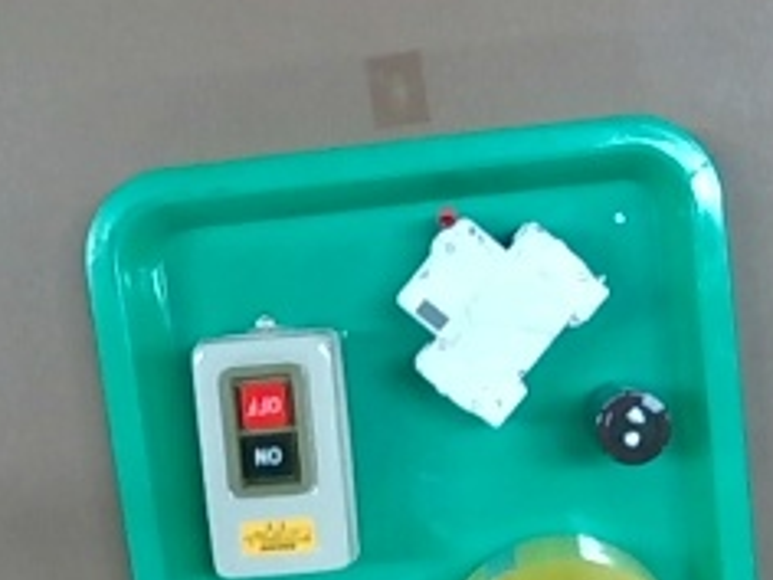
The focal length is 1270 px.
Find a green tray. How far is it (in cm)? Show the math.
Position in the image: (309, 240)
Edges: (129, 556), (748, 487)
Size in pixels = √((748 - 129)² + (556 - 487)²) = 623 px
Real size ≈ 26.3 cm
Depth = focal length × real size / size in pixels = 1270 × 26.3 / 623 = 53.6 cm
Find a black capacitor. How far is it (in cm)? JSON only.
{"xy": [630, 421], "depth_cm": 51.1}
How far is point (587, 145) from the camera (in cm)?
51.9
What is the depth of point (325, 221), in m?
0.546
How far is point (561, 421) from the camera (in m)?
0.561
